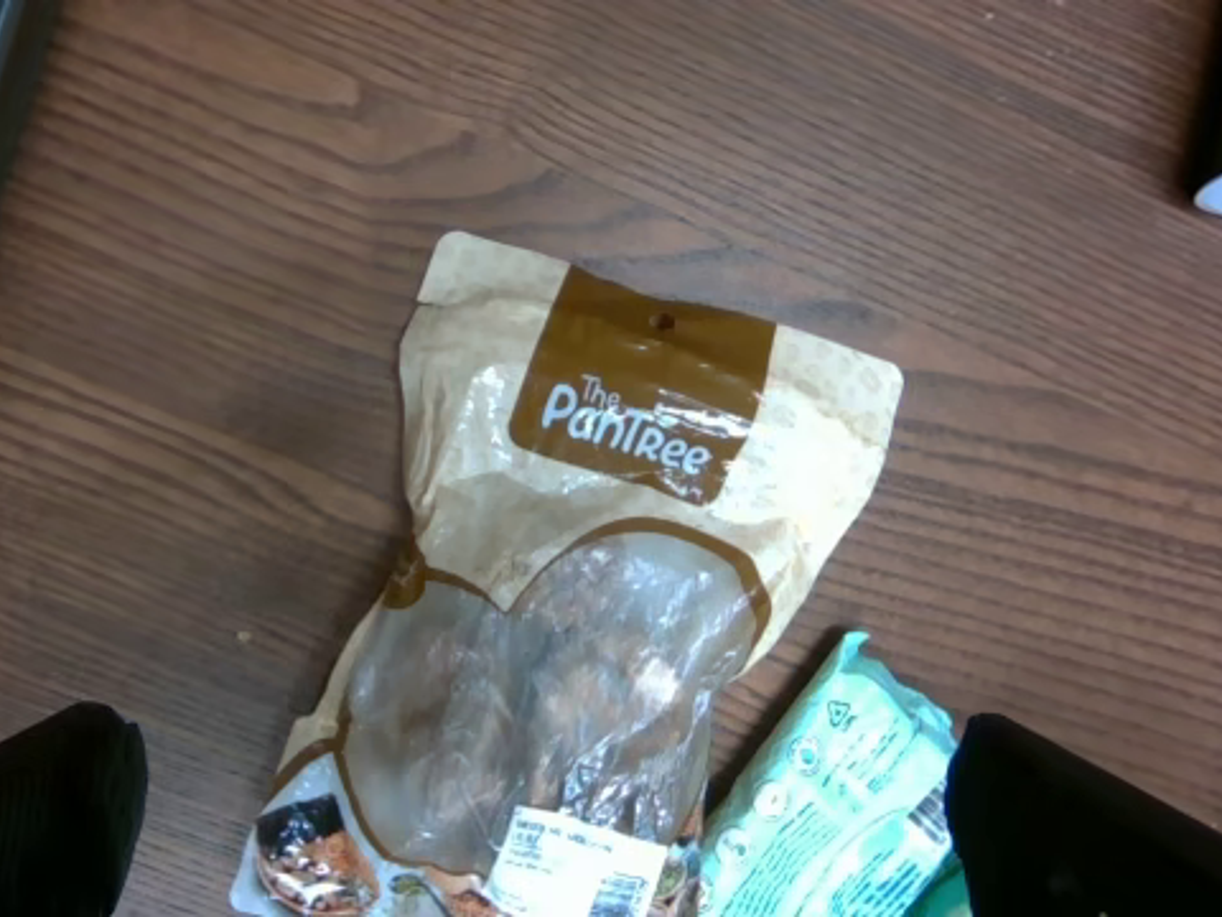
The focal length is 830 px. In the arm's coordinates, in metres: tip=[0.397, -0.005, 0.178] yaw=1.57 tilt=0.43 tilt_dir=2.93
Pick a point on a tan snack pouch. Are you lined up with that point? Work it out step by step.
Tan snack pouch: at (647, 434)
Spot straight below the gripper: (483, 557)
Offset right in the picture ≈ 0.049 m
Offset up in the picture ≈ 0.036 m
Picture right, in the arm's axes = (cos(yaw), sin(yaw)) = (cos(1.57), sin(1.57)) = (0.001, 1.000)
Picture up, in the arm's axes = (-sin(yaw), cos(yaw)) = (-1.000, 0.001)
Move = offset right * picture right + offset up * picture up = 0.049 * (0.001, 1.000) + 0.036 * (-1.000, 0.001) = (-0.036, 0.049) m
Target = tip + move = (0.397, -0.005) + (-0.036, 0.049) = (0.361, 0.044) m
Length of the move = sqrt((-0.036)^2 + 0.049^2) = 0.061 m
Lined up (within 0.02 m)? 0.061 >= 0.02, so no
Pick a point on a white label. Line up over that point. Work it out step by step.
White label: at (574, 869)
Spot straight below the gripper: (483, 557)
Offset right in the picture ≈ 0.028 m
Offset up in the picture ≈ -0.095 m
Picture right, in the arm's axes = (cos(yaw), sin(yaw)) = (cos(1.57), sin(1.57)) = (0.001, 1.000)
Picture up, in the arm's axes = (-sin(yaw), cos(yaw)) = (-1.000, 0.001)
Move = offset right * picture right + offset up * picture up = 0.028 * (0.001, 1.000) + (-0.095) * (-1.000, 0.001) = (0.095, 0.028) m
Target = tip + move = (0.397, -0.005) + (0.095, 0.028) = (0.492, 0.023) m
Length of the move = sqrt(0.095^2 + 0.028^2) = 0.099 m
Lined up before moving (within 0.02 m)? 0.099 >= 0.02, so no
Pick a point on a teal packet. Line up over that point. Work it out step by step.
Teal packet: at (828, 839)
Spot straight below the gripper: (483, 557)
Offset right in the picture ≈ 0.114 m
Offset up in the picture ≈ -0.096 m
Picture right, in the arm's axes = (cos(yaw), sin(yaw)) = (cos(1.57), sin(1.57)) = (0.001, 1.000)
Picture up, in the arm's axes = (-sin(yaw), cos(yaw)) = (-1.000, 0.001)
Move = offset right * picture right + offset up * picture up = 0.114 * (0.001, 1.000) + (-0.096) * (-1.000, 0.001) = (0.096, 0.114) m
Target = tip + move = (0.397, -0.005) + (0.096, 0.114) = (0.493, 0.109) m
Length of the move = sqrt(0.096^2 + 0.114^2) = 0.149 m
Lined up before moving (within 0.02 m)? 0.149 >= 0.02, so no
